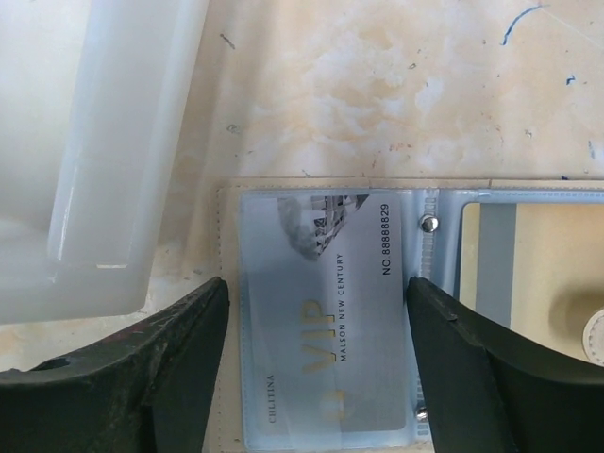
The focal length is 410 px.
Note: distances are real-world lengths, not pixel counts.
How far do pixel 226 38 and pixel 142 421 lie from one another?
0.12 m

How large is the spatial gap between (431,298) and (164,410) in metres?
0.07

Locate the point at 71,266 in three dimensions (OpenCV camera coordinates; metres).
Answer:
(-0.064, 0.011, 0.117)

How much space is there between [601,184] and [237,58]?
5.47 inches

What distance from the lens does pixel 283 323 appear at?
15.3 centimetres

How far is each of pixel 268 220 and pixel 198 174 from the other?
0.03 metres

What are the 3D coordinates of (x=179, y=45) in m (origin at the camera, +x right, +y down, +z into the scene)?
(-0.033, -0.049, 0.113)

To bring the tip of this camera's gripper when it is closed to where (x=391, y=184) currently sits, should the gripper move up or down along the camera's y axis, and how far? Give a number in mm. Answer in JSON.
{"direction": "up", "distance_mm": 37}

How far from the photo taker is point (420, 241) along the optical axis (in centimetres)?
14.7

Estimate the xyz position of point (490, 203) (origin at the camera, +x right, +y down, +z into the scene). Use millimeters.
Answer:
(69, -8, 144)

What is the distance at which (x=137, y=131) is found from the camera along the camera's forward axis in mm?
114

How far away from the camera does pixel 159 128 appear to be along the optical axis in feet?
0.38

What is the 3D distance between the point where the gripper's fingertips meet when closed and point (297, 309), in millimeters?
13

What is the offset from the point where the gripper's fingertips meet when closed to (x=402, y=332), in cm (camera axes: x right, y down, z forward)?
(3.0, 1.8, 0.1)

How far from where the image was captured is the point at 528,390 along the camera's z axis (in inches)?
2.35

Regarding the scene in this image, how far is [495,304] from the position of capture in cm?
14.7

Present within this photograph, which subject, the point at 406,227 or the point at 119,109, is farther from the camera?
the point at 406,227

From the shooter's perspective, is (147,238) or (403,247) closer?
(147,238)

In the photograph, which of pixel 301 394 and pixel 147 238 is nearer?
pixel 147 238

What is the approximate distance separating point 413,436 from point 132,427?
0.387 ft

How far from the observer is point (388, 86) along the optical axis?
143 millimetres

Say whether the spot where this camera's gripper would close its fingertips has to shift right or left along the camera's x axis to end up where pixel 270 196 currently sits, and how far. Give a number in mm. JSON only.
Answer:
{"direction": "left", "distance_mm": 19}

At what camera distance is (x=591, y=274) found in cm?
14.3

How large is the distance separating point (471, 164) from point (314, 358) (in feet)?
0.30

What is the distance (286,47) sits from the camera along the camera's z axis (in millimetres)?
144
